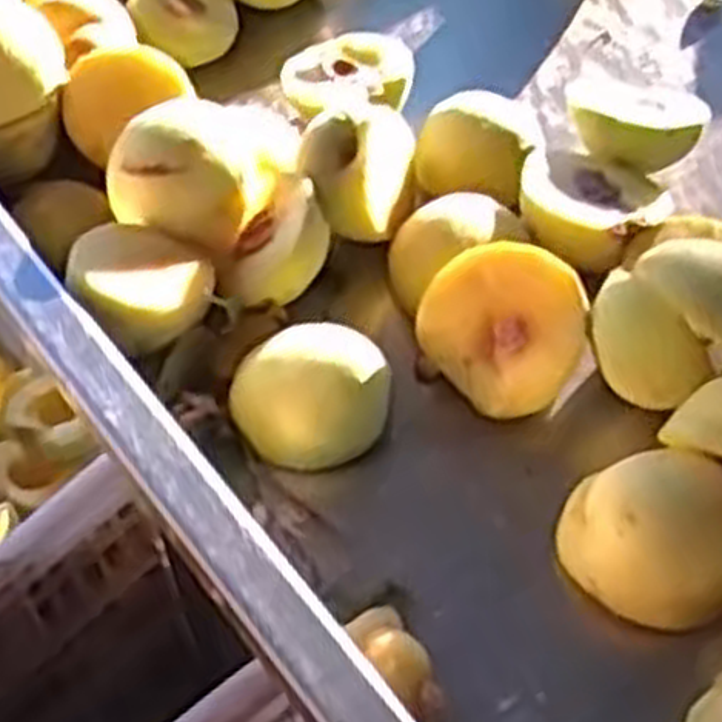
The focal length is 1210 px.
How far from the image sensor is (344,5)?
0.679 meters

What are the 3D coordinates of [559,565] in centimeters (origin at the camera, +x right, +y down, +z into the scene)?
(7.1, 7.3, 43.5)

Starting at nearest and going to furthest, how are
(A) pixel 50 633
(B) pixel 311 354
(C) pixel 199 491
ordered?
(C) pixel 199 491 < (B) pixel 311 354 < (A) pixel 50 633

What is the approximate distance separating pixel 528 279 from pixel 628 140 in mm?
110

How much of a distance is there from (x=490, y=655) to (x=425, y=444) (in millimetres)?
99

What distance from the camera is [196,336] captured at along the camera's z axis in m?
0.491

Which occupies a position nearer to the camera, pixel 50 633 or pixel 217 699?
pixel 217 699

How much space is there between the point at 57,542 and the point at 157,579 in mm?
130

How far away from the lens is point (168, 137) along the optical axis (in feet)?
1.668

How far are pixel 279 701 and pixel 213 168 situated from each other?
0.243m

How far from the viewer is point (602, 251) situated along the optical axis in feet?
1.654

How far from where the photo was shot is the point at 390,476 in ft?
1.569

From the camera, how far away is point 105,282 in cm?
47.1

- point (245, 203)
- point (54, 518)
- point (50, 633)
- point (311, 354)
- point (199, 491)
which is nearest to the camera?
point (199, 491)

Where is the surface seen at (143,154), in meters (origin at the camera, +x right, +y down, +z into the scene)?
(-0.092, -0.087, 0.509)

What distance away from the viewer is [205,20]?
62.0 cm

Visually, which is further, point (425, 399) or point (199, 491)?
point (425, 399)

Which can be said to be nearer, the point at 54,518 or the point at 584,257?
the point at 584,257

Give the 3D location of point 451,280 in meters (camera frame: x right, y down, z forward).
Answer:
(0.035, -0.031, 0.475)

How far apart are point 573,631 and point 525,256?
0.466ft

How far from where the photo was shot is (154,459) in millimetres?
416

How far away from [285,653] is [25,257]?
202 millimetres

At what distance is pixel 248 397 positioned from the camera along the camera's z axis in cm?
47.3
